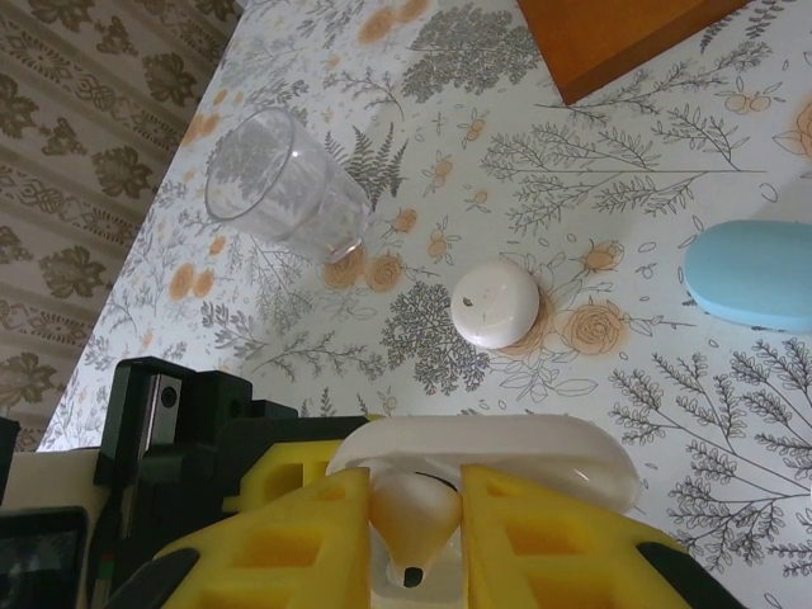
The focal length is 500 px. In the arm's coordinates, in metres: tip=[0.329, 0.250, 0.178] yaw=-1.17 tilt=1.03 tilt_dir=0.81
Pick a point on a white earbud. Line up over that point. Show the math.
White earbud: at (412, 520)
Going straight down, the gripper lands at: (415, 492)
Offset right in the picture: about 0.000 m
Offset up in the picture: about -0.004 m
Picture right, in the arm's axes = (cos(yaw), sin(yaw)) = (cos(-1.17), sin(-1.17)) = (0.390, -0.921)
Picture up, in the arm's axes = (-sin(yaw), cos(yaw)) = (0.921, 0.390)
Move = offset right * picture right + offset up * picture up = 0.000 * (0.390, -0.921) + (-0.004) * (0.921, 0.390) = (-0.004, -0.002) m
Target = tip + move = (0.329, 0.250) + (-0.004, -0.002) = (0.325, 0.248) m
Distance to move = sqrt((-0.004)^2 + (-0.002)^2) = 0.004 m
Already lined up (within 0.02 m)? 0.004 < 0.02, so yes
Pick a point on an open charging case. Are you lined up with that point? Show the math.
Open charging case: at (508, 459)
Going straight down, the gripper lands at: (415, 492)
Offset right in the picture: about 0.017 m
Offset up in the picture: about 0.005 m
Picture right, in the arm's axes = (cos(yaw), sin(yaw)) = (cos(-1.17), sin(-1.17)) = (0.390, -0.921)
Picture up, in the arm's axes = (-sin(yaw), cos(yaw)) = (0.921, 0.390)
Move = offset right * picture right + offset up * picture up = 0.017 * (0.390, -0.921) + 0.005 * (0.921, 0.390) = (0.011, -0.014) m
Target = tip + move = (0.329, 0.250) + (0.011, -0.014) = (0.340, 0.236) m
Distance to move = sqrt(0.011^2 + (-0.014)^2) = 0.018 m
Lined up (within 0.02 m)? 0.018 < 0.02, so yes
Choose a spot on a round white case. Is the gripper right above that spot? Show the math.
Round white case: at (496, 302)
Going straight down, the gripper lands at: (415, 492)
Offset right in the picture: about -0.036 m, ignoring height (the point only appears right of the landing spot because of the viewpoint)
Offset up in the picture: about 0.108 m
Picture right, in the arm's axes = (cos(yaw), sin(yaw)) = (cos(-1.17), sin(-1.17)) = (0.390, -0.921)
Picture up, in the arm's axes = (-sin(yaw), cos(yaw)) = (0.921, 0.390)
Move = offset right * picture right + offset up * picture up = -0.036 * (0.390, -0.921) + 0.108 * (0.921, 0.390) = (0.085, 0.075) m
Target = tip + move = (0.329, 0.250) + (0.085, 0.075) = (0.414, 0.325) m
Distance to move = sqrt(0.085^2 + 0.075^2) = 0.113 m
Lined up (within 0.02 m)? 0.113 >= 0.02, so no
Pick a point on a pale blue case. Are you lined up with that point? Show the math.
Pale blue case: at (755, 273)
Going straight down, the gripper lands at: (415, 492)
Offset right in the picture: about 0.075 m
Offset up in the picture: about 0.085 m
Picture right, in the arm's axes = (cos(yaw), sin(yaw)) = (cos(-1.17), sin(-1.17)) = (0.390, -0.921)
Picture up, in the arm's axes = (-sin(yaw), cos(yaw)) = (0.921, 0.390)
Move = offset right * picture right + offset up * picture up = 0.075 * (0.390, -0.921) + 0.085 * (0.921, 0.390) = (0.108, -0.036) m
Target = tip + move = (0.329, 0.250) + (0.108, -0.036) = (0.437, 0.214) m
Distance to move = sqrt(0.108^2 + (-0.036)^2) = 0.114 m
Lined up (within 0.02 m)? 0.114 >= 0.02, so no
